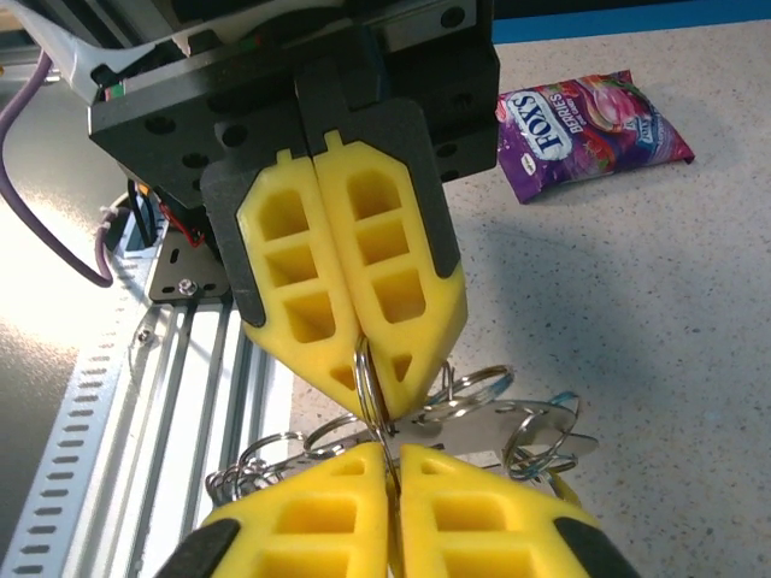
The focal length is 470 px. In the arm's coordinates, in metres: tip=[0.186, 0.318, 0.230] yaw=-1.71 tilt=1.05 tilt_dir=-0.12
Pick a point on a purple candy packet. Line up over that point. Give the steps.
Purple candy packet: at (587, 127)
Where the gripper would land: (412, 562)
Offset right in the image ≈ 0.172 m
Offset up in the image ≈ 0.338 m
Image right, in the arm's axes = (cos(yaw), sin(yaw)) = (cos(-1.71), sin(-1.71)) = (-0.139, -0.990)
Image up, in the arm's axes = (-sin(yaw), cos(yaw)) = (0.990, -0.139)
Move = offset right × image right + offset up × image up = 0.172 × (-0.139, -0.990) + 0.338 × (0.990, -0.139) = (0.311, -0.217) m
New position = tip + move = (0.186, 0.318) + (0.311, -0.217) = (0.497, 0.101) m
Length of the move = √(0.311² + (-0.217)²) = 0.379 m
Lined up to begin with (within 0.02 m)? 0.379 ≥ 0.02, so no
